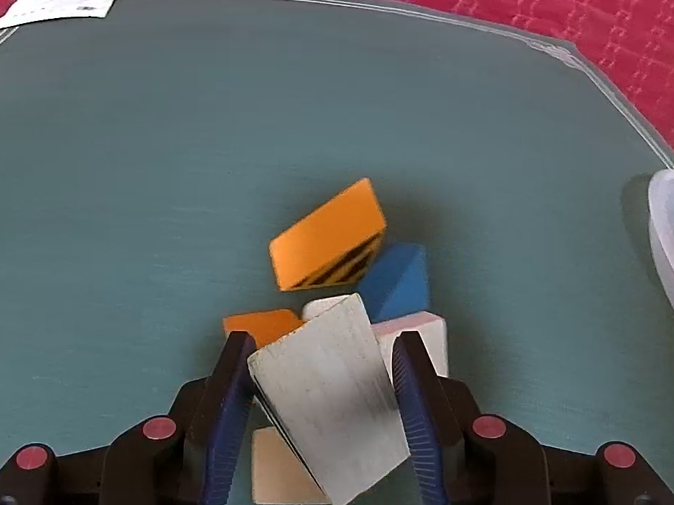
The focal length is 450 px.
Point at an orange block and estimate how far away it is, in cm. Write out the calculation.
Position in the image: (335, 242)
Endpoints: (278, 285), (382, 212)
Size in pixels = sqrt((382 - 278)**2 + (285 - 212)**2) = 127 px
Real size ~ 5.8 cm
Depth = focal length * real size / size in pixels = 450 * 5.8 / 127 = 20.6 cm
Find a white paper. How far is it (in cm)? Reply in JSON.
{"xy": [70, 1], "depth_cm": 40.0}
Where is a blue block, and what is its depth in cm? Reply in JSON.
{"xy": [395, 287], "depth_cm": 17.5}
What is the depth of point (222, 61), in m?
0.339
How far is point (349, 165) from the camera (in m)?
0.269
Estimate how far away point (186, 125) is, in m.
0.274
